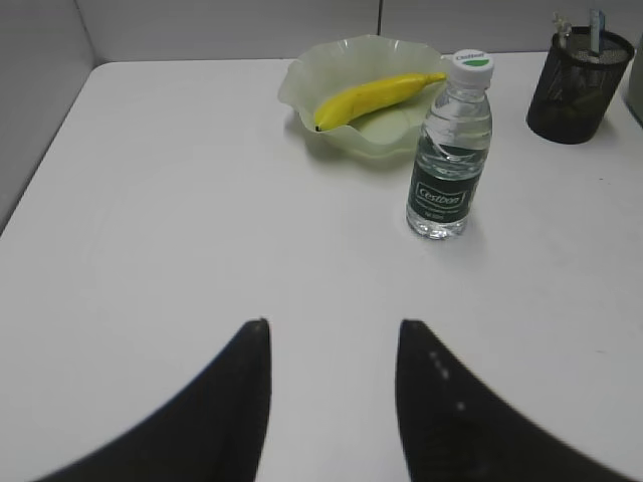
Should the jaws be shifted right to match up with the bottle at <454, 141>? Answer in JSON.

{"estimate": true}

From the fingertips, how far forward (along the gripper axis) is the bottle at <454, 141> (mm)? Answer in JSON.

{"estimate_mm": 286}

